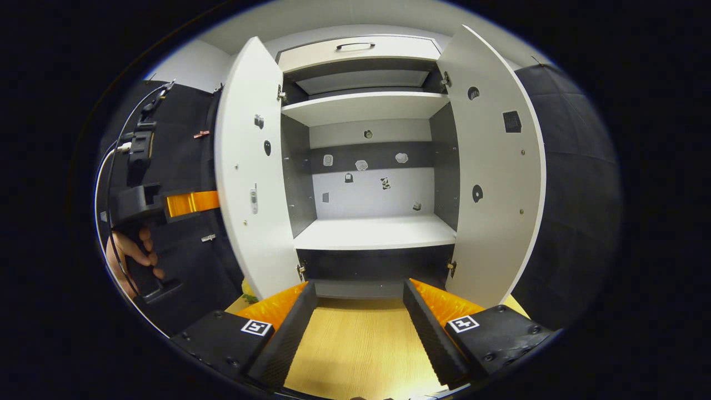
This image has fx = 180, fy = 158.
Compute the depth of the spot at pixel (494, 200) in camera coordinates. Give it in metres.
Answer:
0.263 m.
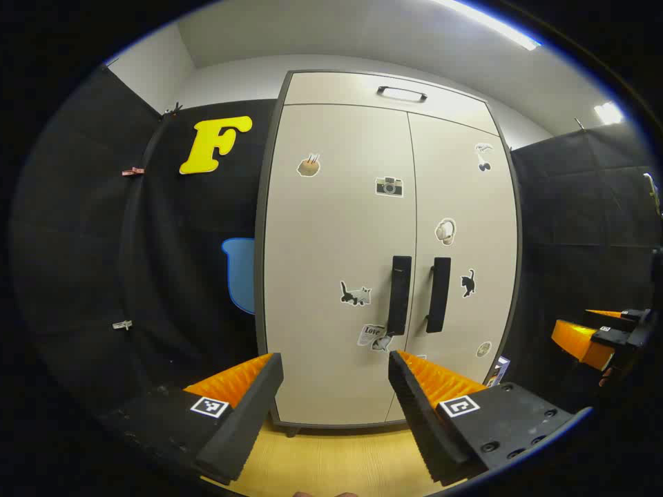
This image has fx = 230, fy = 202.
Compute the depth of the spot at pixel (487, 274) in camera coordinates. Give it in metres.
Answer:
0.353 m.
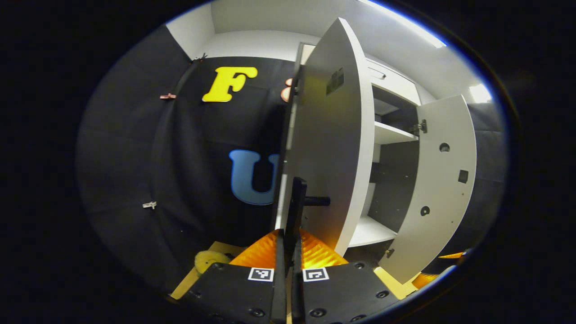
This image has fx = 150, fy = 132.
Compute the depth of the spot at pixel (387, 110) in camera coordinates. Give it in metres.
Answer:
0.525 m.
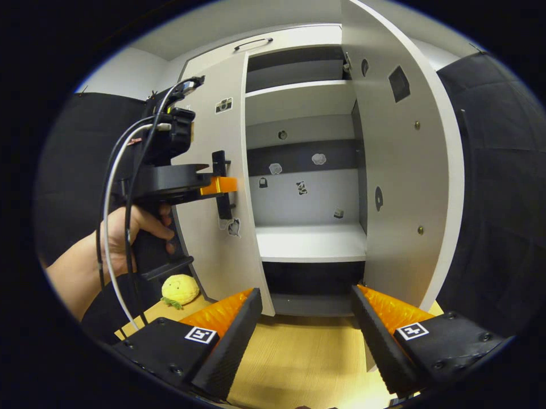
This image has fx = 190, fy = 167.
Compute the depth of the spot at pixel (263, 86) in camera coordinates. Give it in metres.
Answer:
0.551 m.
